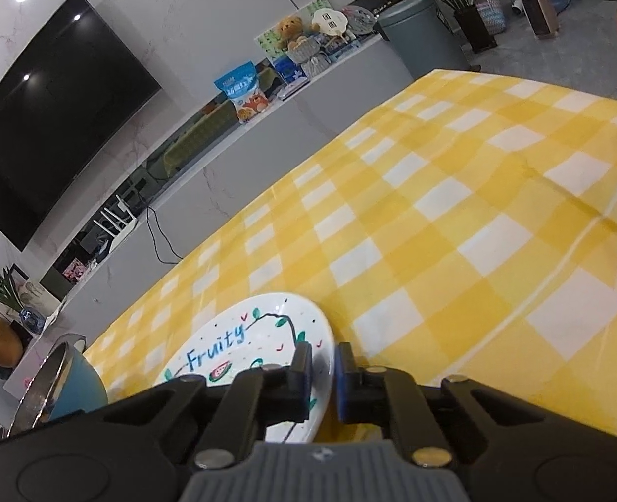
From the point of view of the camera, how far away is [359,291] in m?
0.189

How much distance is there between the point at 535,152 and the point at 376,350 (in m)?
0.138

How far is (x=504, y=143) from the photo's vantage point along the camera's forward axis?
0.195 meters

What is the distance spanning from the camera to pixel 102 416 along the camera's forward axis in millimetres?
65

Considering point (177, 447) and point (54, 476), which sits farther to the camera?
point (177, 447)

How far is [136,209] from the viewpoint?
5.365ft

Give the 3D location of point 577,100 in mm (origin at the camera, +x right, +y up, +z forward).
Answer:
(171, 99, 177)

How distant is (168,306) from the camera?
0.338 metres

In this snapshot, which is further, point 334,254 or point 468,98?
point 468,98

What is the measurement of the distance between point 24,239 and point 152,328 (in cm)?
179.4

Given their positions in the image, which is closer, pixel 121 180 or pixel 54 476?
pixel 54 476

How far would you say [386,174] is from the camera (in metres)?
0.259

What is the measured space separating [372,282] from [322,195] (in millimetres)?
129

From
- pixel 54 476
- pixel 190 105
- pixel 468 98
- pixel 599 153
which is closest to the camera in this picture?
pixel 54 476

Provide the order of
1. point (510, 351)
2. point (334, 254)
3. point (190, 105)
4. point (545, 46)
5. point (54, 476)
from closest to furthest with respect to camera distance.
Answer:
point (54, 476)
point (510, 351)
point (334, 254)
point (545, 46)
point (190, 105)

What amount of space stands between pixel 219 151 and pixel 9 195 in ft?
3.785

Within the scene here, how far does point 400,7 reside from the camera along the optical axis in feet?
3.669

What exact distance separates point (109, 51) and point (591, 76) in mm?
1784

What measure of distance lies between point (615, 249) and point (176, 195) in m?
1.519

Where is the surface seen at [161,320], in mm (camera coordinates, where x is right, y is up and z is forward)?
(-140, -65, 330)

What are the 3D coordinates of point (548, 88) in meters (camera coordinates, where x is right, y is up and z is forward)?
(0.170, 0.118, 0.206)

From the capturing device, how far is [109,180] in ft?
5.195

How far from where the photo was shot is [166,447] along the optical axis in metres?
0.060
